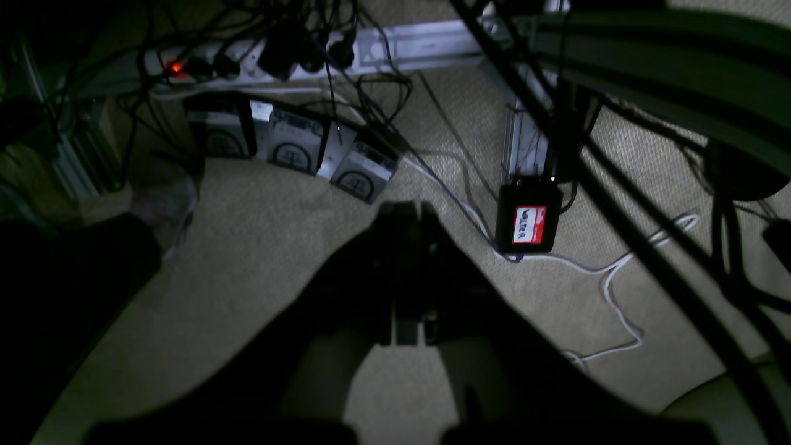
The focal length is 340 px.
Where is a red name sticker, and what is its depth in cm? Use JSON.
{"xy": [528, 226], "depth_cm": 59.4}
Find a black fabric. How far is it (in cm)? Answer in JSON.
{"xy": [72, 275], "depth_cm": 47.5}
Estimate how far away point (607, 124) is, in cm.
62.9
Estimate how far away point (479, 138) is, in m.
0.605
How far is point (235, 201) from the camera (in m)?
0.665
